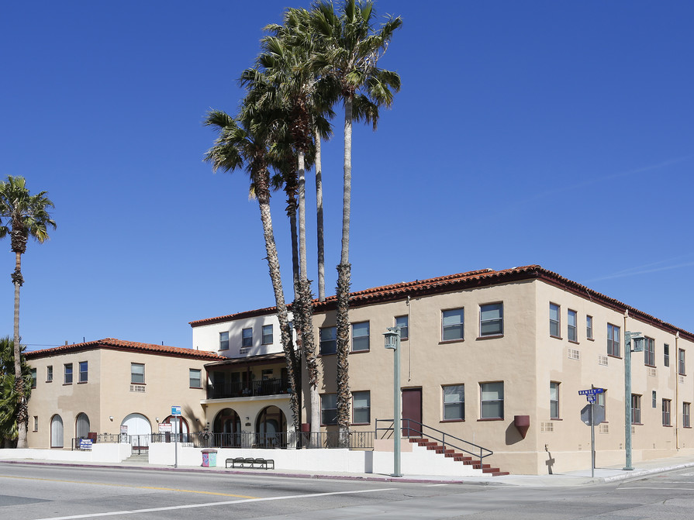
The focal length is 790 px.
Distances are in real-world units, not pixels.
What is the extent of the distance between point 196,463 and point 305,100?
1742 cm

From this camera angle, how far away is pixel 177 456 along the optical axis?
36172 millimetres

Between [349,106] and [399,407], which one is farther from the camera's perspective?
[349,106]

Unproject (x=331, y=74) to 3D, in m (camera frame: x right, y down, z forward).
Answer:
(-0.66, -7.95, 33.65)

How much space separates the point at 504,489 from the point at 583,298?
12690 millimetres

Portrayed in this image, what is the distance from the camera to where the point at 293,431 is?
36.7 meters

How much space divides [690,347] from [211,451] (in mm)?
29560

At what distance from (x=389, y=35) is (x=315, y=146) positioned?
6.90m

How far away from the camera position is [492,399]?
30.4 metres

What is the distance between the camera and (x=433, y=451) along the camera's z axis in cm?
2839

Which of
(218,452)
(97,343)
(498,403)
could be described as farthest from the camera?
(97,343)

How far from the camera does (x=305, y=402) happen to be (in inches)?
1427

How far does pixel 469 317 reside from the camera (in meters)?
31.5

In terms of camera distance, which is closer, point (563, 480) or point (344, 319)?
point (563, 480)

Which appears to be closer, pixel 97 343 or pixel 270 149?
pixel 270 149

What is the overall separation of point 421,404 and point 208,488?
1252 centimetres

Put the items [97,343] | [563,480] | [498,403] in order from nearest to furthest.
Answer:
[563,480], [498,403], [97,343]

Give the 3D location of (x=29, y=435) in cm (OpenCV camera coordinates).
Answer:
(-2015, 1110, 4944)

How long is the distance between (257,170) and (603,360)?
17698 millimetres

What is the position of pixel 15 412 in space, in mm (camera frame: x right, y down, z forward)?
(-20834, 9588, 48949)

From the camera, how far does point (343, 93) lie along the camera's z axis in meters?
33.6

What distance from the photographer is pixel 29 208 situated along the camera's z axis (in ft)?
168

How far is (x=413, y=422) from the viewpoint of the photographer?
107ft
